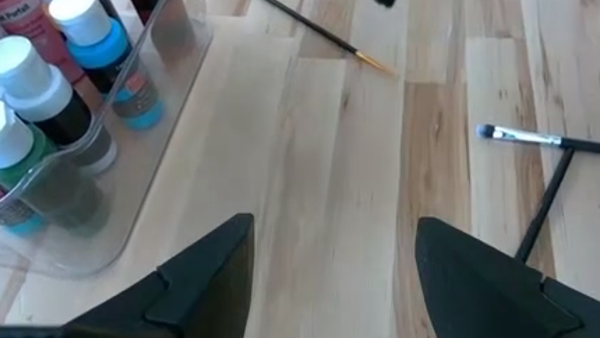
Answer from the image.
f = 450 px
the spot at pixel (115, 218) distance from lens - 0.293 m
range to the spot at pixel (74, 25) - 0.249 m
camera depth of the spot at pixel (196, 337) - 0.062 m
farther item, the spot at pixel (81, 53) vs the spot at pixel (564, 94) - The spot at pixel (564, 94)
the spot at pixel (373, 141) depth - 0.304 m
